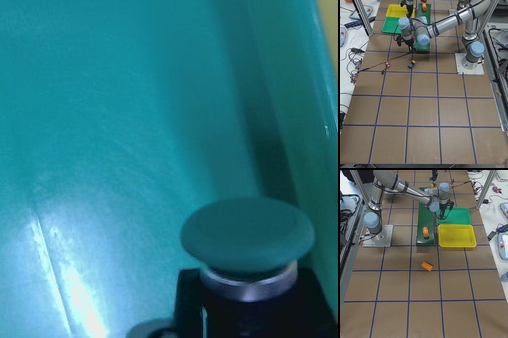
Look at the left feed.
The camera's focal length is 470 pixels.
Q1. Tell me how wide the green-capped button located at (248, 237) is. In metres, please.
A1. Around 0.040 m, I'd say.

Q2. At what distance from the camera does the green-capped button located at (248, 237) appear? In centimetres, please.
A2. Depth: 13.6 cm.

